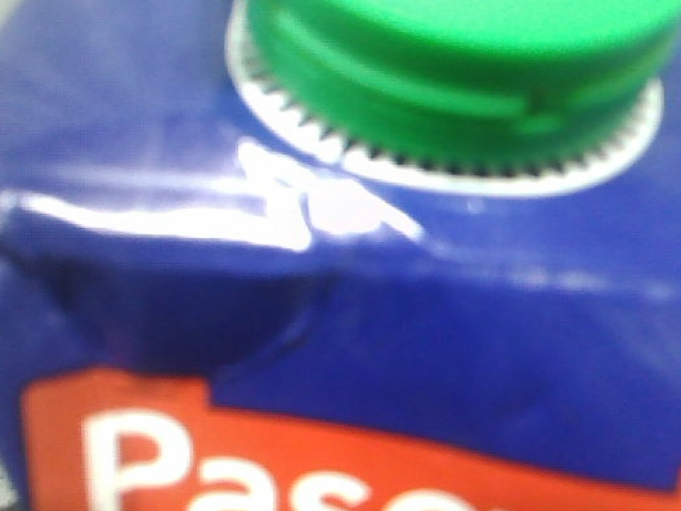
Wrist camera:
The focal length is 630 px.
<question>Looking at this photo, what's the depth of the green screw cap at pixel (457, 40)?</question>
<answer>~5.5 centimetres</answer>
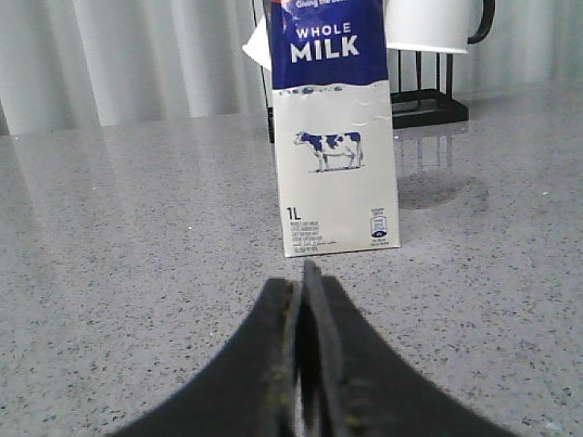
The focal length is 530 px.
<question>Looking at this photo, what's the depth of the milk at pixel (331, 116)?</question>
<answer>~29.8 centimetres</answer>
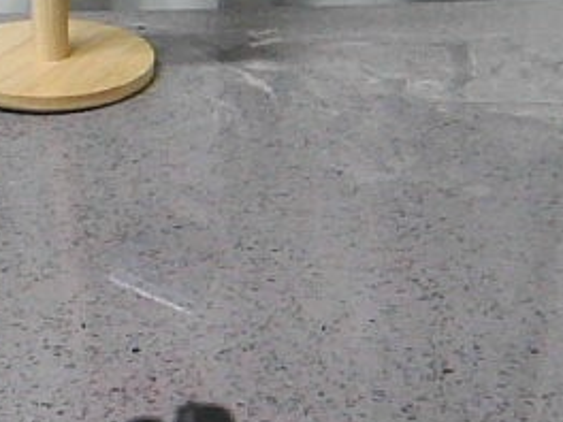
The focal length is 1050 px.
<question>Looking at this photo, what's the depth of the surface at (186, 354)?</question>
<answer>~39.0 centimetres</answer>
